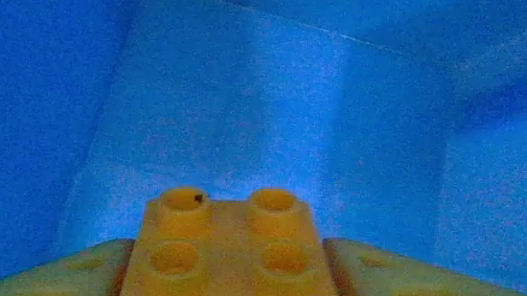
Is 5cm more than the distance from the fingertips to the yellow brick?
yes

